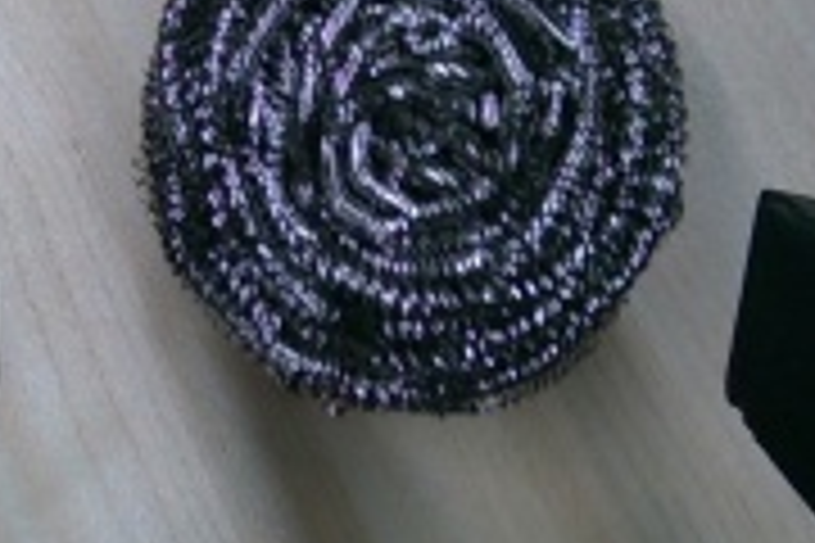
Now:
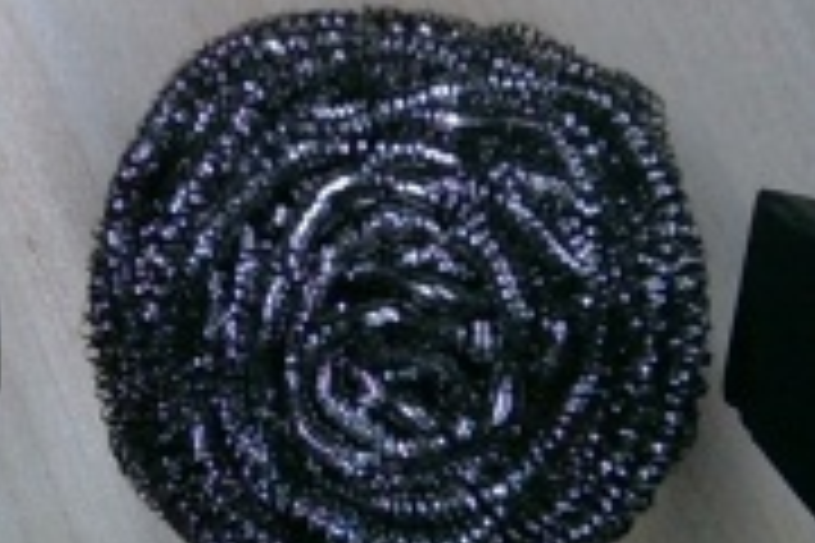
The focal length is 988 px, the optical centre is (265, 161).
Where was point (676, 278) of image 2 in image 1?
[652, 65]
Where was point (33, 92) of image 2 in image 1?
[75, 9]
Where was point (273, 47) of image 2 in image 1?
out of view
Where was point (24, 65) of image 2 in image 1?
out of view
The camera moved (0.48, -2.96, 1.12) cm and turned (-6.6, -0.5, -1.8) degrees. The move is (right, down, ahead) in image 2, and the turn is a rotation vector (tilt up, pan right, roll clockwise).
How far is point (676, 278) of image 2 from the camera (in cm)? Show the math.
Match in image 1: (652, 65)
Lens distortion: small
Corrected for the turn = (652, 65) rotated by (6.6, 0.5, 1.8) degrees = (674, -40)
Parallax in y = -40 − 278 = -318 px
Pixels from centre = -40 − 161 = -201 px
Depth = (focal length × move down − pixels from centre × move ahead) / parallax = (988 × (-2.96) − (-201) × 1.12) / (-318) = (-2924.48 − (-225.12)) / (-318) = -2699.36 / (-318) = 8.5 cm
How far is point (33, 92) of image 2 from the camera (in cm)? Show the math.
Match in image 1: (75, 9)
Lens distortion: small
Corrected for the turn = (75, 9) rotated by (6.6, 0.5, 1.8) degrees = (86, -116)
Parallax in y = -116 − 92 = -208 px
Pixels from centre = -116 − 161 = -277 px
Depth = (focal length × move down − pixels from centre × move ahead) / parallax = (988 × (-2.96) − (-277) × 1.12) / (-208) = (-2924.48 − (-310.24)) / (-208) = -2614.24 / (-208) = 12.6 cm
